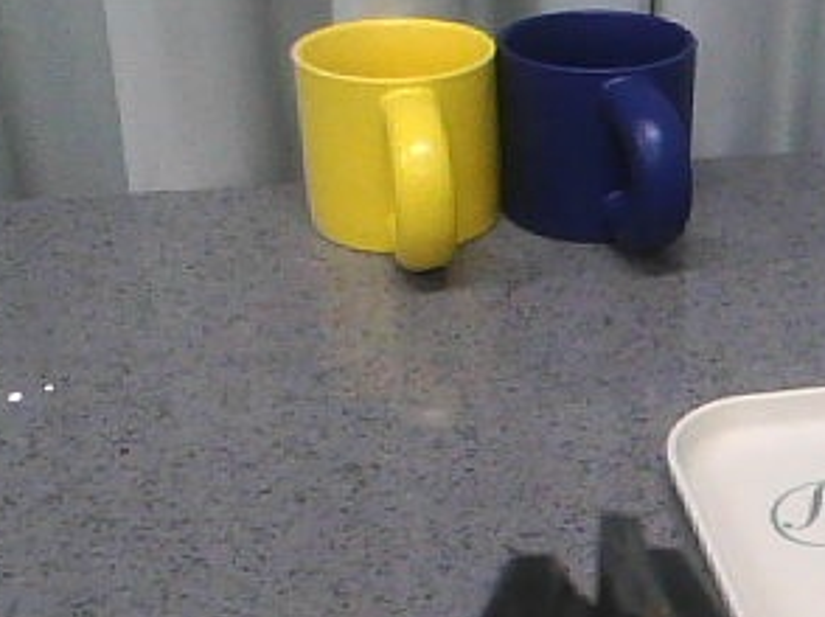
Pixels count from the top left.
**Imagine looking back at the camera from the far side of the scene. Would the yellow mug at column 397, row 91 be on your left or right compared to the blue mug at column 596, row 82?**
right

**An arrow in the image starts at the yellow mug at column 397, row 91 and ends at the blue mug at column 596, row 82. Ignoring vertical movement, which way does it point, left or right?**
right

